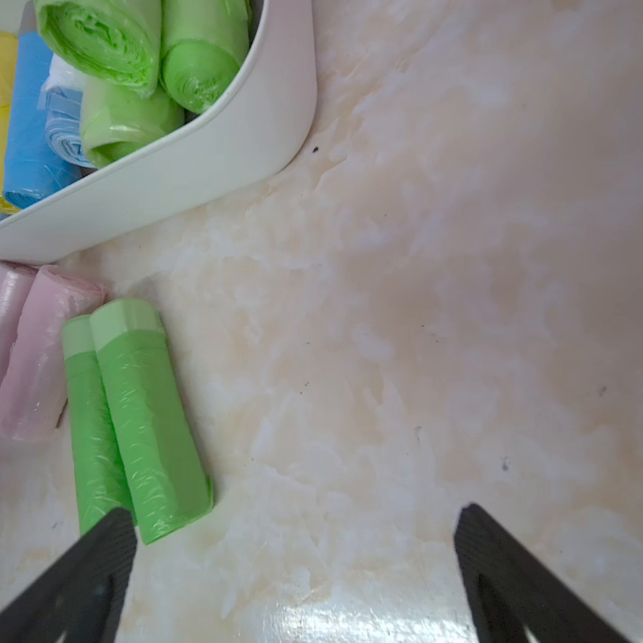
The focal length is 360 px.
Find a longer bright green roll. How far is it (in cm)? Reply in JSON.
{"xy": [105, 34], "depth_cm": 17.6}
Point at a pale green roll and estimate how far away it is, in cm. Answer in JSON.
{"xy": [126, 121], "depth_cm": 19.7}
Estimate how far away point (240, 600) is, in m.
0.22
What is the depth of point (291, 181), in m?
0.24
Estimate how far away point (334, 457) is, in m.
0.20
